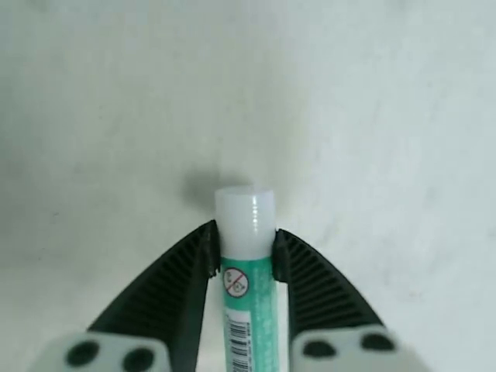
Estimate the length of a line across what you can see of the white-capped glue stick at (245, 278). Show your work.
Real size: about 1.9 cm
Edge pixels: (222, 279), (272, 278)
Size in pixels = sqrt((272 - 222)^2 + (279 - 278)^2) = 50 px
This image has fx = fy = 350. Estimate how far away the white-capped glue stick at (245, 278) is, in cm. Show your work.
Distance from the camera = focal length * real size / size in pixels = 350 * 1.9 / 50 = 13.3 cm
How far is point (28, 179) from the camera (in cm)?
13.4
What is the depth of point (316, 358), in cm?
7.5
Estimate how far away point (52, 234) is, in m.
0.140
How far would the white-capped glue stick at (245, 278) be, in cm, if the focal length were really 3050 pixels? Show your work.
Distance from the camera = focal length * real size / size in pixels = 3050 * 1.9 / 50 = 115.9 cm
